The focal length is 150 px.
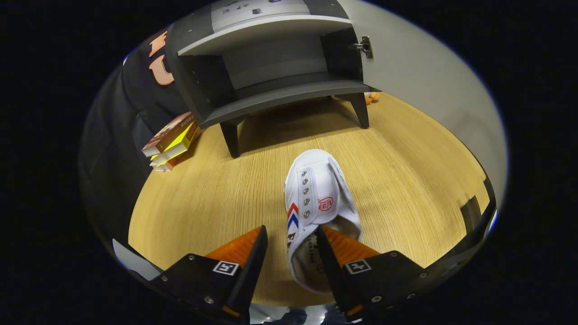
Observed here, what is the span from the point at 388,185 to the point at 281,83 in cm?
36.5

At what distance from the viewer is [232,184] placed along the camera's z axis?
0.901 ft

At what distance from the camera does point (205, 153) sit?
0.380 meters

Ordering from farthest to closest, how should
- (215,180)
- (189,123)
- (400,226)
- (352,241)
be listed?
(189,123) → (215,180) → (400,226) → (352,241)

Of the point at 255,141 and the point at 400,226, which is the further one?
the point at 255,141

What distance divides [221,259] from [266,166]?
225mm

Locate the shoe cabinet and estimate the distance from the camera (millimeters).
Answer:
(271, 67), 384 millimeters

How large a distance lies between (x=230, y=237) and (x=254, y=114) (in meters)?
0.448

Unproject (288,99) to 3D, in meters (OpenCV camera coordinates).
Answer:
(-0.007, -0.138, 0.234)

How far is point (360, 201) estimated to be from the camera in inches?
7.86

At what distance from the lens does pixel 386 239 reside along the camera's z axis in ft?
0.489

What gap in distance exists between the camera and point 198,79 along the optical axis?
203 mm

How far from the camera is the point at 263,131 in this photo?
15.22 inches

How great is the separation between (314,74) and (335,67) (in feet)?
0.238

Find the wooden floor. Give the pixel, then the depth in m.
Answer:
(203,194), 0.273 m

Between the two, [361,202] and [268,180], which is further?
[268,180]

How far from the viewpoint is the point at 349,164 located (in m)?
0.250

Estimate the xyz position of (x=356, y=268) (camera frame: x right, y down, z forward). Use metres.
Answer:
(0.037, 0.067, 0.061)

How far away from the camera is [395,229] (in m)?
0.154
